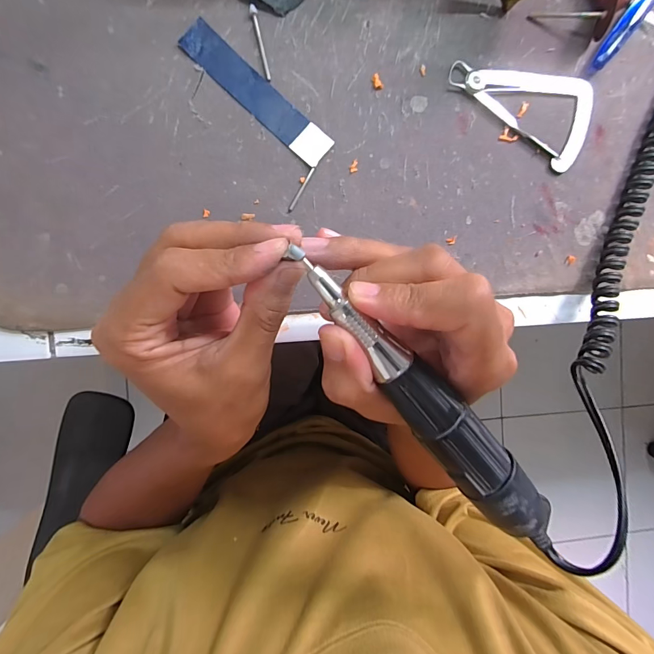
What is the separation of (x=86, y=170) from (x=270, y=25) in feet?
0.451

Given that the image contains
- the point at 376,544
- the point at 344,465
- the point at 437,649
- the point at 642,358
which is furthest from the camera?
the point at 642,358

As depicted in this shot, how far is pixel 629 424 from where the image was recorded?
3.578 ft

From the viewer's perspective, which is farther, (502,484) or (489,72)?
(489,72)

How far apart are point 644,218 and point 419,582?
0.294 metres

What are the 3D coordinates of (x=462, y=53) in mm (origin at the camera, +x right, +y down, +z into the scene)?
(85, -173, 229)

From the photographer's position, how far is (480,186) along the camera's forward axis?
0.235m

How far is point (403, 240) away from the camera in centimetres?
23.2

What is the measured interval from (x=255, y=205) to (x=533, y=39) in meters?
0.211

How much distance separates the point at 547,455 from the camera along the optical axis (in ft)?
4.305

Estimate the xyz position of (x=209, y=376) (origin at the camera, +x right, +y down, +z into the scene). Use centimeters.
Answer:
(-5.2, 2.2, 16.1)

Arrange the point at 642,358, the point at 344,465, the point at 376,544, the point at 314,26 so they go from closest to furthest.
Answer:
1. the point at 314,26
2. the point at 376,544
3. the point at 344,465
4. the point at 642,358

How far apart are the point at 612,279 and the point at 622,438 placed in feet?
3.906

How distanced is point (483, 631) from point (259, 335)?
0.699ft

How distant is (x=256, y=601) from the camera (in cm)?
21.7

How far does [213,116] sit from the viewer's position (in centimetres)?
21.5

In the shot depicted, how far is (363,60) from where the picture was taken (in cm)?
22.3

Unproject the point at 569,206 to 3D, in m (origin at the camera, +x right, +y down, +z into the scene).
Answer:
(0.162, -0.081, 0.243)

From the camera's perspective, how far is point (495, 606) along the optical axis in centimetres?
22.2

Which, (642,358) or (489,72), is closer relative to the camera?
(489,72)

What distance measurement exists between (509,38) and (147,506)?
418mm

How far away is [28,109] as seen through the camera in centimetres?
20.3

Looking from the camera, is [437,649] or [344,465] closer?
[437,649]
